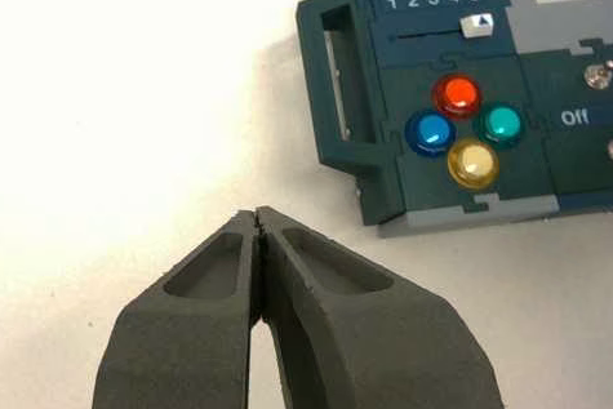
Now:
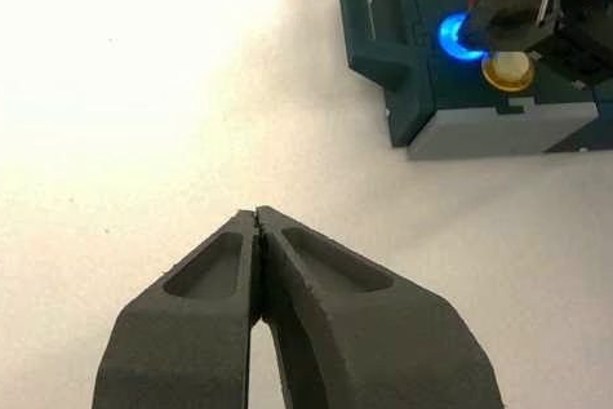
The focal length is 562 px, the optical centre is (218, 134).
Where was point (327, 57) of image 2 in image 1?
[297, 130]
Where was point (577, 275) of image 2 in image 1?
[543, 342]
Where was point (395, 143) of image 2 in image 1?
[367, 223]
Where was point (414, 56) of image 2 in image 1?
[383, 155]
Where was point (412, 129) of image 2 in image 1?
[383, 218]
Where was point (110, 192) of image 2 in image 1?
[89, 286]
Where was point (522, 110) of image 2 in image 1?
[486, 207]
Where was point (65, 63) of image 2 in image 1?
[34, 152]
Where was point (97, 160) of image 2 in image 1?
[74, 253]
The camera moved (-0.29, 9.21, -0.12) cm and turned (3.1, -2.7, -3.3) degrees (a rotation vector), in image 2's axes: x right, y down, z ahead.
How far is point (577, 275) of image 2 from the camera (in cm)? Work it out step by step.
Match in image 1: (543, 342)
Lens distortion: small
Without the rotation = (543, 342) rotated by (-3.1, 2.7, 3.3) degrees = (573, 404)
Parallax in y = 404 - 275 = 129 px
Pixels from centre = 404 - 134 = 270 px
Depth = (focal length * move down - pixels from centre * move ahead) / parallax = (562 * 9.21 - 270 * (-0.12)) / 129 = (5176.02 - (-32.4)) / 129 = 5208.42 / 129 = 40.4 cm
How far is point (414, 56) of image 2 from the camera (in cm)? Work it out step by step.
Match in image 1: (383, 155)
Lens distortion: small
Without the rotation = (383, 155) rotated by (-3.1, 2.7, 3.3) degrees = (411, 197)
Parallax in y = 197 - 56 = 141 px
Pixels from centre = 197 - 134 = 63 px
Depth = (focal length * move down - pixels from centre * move ahead) / parallax = (562 * 9.21 - 63 * (-0.12)) / 141 = (5176.02 - (-7.56)) / 141 = 5183.58 / 141 = 36.8 cm
